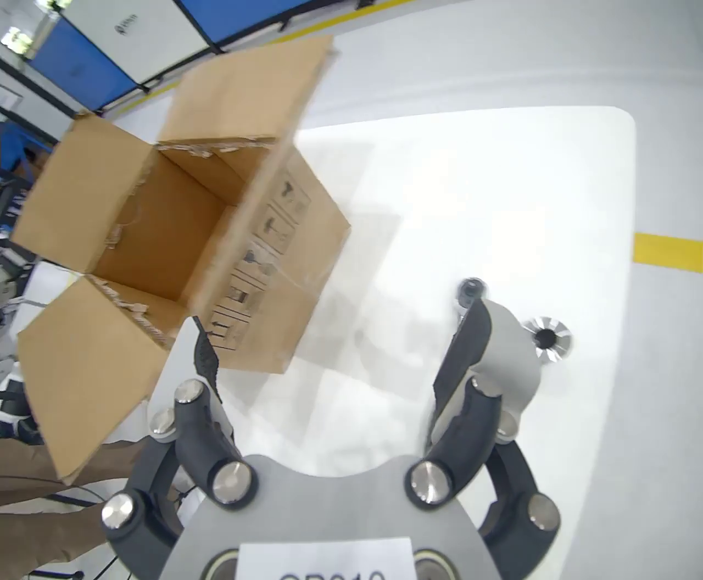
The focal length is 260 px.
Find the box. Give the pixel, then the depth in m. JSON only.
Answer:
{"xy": [285, 264], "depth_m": 0.299}

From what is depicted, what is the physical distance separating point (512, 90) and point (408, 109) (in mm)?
437

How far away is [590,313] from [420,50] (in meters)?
1.700

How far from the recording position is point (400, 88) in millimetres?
1292

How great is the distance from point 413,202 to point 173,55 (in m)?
3.578

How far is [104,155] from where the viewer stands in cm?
36.7

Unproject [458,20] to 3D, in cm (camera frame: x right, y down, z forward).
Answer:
(61.7, -145.0, 129.2)

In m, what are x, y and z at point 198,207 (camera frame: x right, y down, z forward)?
(-0.255, -0.144, 0.458)

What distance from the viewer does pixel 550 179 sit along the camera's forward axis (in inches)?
11.53

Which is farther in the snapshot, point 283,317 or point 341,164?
point 341,164

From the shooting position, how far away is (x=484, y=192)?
320 millimetres

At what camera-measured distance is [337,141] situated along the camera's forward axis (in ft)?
1.464

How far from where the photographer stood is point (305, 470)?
31.7cm

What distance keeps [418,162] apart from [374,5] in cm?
217.0

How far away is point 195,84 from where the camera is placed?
1.219ft

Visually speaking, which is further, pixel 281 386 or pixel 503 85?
pixel 503 85

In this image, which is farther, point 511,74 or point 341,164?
point 511,74

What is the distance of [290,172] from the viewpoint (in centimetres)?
25.9
